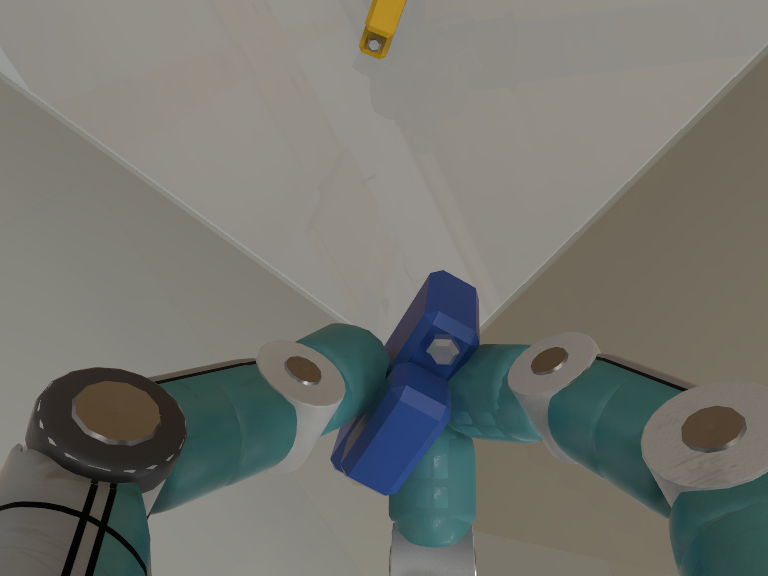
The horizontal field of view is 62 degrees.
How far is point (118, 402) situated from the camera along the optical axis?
79 mm

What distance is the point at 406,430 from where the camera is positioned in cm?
11.2

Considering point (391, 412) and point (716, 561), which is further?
point (391, 412)

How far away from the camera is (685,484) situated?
7.2 cm

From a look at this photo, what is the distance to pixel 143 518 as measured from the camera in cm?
7.0

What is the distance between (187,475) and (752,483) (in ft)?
0.218

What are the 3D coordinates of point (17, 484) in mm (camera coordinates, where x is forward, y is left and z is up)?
(67, 38, -21)

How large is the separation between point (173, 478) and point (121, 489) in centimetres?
1.1

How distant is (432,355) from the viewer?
11.6cm

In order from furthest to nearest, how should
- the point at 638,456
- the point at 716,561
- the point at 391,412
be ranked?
the point at 391,412, the point at 638,456, the point at 716,561

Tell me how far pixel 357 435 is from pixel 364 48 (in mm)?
192

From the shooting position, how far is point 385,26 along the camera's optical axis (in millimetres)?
248

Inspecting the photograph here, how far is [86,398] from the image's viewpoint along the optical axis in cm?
7.7

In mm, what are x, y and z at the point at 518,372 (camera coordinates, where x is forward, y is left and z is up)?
(111, -23, -15)

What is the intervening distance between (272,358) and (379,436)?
24 mm

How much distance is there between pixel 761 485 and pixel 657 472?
11 millimetres

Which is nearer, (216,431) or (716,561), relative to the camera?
(716,561)

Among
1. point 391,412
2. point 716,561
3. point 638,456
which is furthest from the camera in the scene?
point 391,412

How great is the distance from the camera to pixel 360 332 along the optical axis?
0.409ft

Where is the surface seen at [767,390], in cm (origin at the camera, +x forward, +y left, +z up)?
(7.6, -4.6, -1.2)

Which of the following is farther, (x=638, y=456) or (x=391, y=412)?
(x=391, y=412)

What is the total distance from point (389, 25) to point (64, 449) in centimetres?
21.8

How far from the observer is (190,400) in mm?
87
